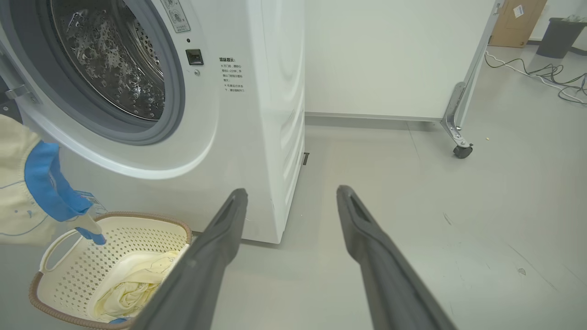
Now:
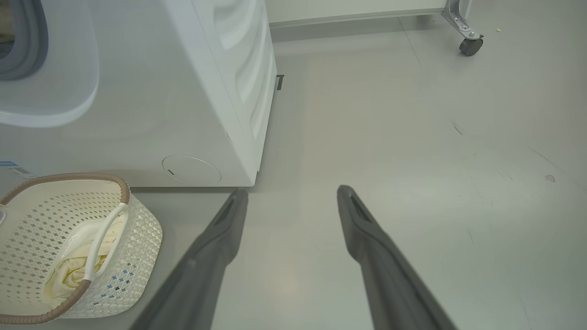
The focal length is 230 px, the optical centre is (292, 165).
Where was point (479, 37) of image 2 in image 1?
[469, 146]
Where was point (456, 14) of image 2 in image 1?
[452, 124]
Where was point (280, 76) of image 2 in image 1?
[307, 153]
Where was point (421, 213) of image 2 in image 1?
hidden
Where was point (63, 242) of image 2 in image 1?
[112, 266]
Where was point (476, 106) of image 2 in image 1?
[464, 202]
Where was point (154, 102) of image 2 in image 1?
[232, 177]
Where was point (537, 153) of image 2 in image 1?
[512, 249]
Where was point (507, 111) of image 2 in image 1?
[490, 210]
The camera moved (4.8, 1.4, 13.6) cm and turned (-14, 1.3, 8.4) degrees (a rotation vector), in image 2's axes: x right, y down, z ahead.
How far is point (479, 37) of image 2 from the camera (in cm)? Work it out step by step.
Match in image 1: (469, 146)
Lens distortion: too large to triangulate
Estimated depth ~ 61.4 cm
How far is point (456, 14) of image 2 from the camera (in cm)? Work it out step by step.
Match in image 1: (452, 124)
Lens distortion: too large to triangulate
Estimated depth ~ 68.7 cm
